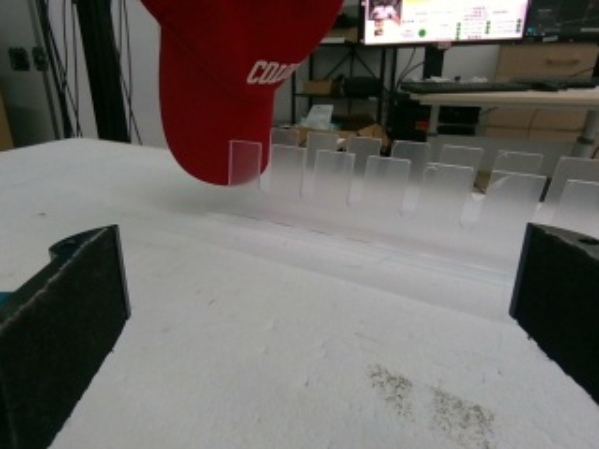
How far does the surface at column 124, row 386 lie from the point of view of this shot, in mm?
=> 174
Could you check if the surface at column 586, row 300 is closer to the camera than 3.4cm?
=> No
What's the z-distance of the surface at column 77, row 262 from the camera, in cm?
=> 7.1
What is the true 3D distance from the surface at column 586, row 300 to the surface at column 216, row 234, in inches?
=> 10.8
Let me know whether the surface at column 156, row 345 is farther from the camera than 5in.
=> Yes
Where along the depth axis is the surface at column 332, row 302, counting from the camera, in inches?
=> 9.3
